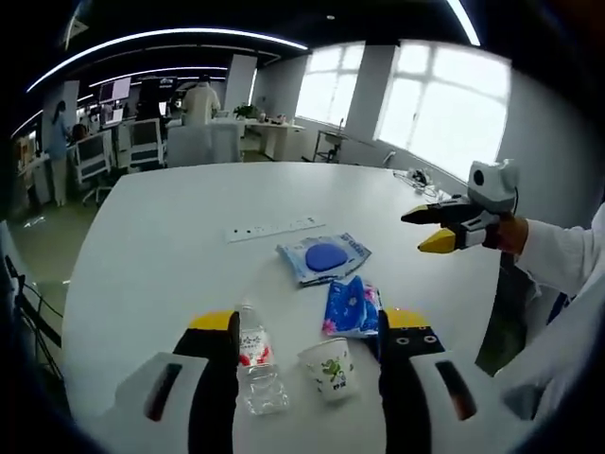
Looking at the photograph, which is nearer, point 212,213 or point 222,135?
point 212,213

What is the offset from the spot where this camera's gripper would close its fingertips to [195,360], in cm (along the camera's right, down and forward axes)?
(-4.7, 0.8, -6.4)

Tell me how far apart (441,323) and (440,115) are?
2483mm

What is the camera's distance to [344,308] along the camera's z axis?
344 mm

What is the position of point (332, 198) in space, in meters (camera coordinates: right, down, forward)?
(0.090, -0.108, 0.785)

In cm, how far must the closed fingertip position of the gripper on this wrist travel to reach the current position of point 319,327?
22.5

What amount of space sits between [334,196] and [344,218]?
171mm

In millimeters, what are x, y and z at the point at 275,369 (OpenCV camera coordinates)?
(-42, 177, 197)

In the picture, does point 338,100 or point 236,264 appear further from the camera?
point 338,100

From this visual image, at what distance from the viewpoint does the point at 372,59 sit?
7.211ft

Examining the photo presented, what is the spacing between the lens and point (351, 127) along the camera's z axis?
2.92 metres

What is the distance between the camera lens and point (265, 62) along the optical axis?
189.27 inches

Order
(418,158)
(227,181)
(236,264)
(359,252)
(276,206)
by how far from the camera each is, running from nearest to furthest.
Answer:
(236,264)
(359,252)
(276,206)
(227,181)
(418,158)

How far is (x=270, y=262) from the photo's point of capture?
0.42 m

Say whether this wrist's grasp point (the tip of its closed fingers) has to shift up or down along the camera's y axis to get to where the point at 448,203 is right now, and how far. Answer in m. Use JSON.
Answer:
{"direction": "up", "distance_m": 0.085}

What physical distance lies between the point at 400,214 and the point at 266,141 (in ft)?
12.08

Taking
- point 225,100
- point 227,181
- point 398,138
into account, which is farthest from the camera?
point 225,100

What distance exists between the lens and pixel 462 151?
168.2 centimetres

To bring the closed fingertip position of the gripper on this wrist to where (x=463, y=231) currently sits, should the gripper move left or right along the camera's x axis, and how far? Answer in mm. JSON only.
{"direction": "right", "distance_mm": 192}

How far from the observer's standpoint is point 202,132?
927 millimetres

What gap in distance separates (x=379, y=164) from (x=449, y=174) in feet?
3.48

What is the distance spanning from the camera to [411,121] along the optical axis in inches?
83.98

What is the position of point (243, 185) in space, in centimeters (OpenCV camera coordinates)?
(-25.2, -15.1, 72.1)

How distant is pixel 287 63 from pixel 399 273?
574.7 centimetres

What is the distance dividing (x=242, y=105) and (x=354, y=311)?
3.75 m

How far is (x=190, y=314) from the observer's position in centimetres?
26.7

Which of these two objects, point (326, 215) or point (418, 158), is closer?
point (326, 215)
